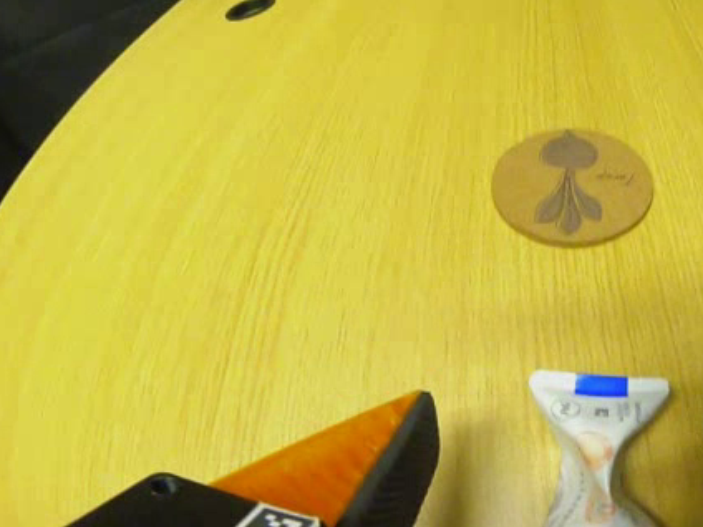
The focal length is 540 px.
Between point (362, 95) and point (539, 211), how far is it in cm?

15.5

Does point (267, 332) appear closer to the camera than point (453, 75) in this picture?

Yep.

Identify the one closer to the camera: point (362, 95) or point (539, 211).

point (539, 211)

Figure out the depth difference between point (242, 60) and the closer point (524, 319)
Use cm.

19.2

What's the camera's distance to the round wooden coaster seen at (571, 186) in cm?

22.7

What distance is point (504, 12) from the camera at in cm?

34.6

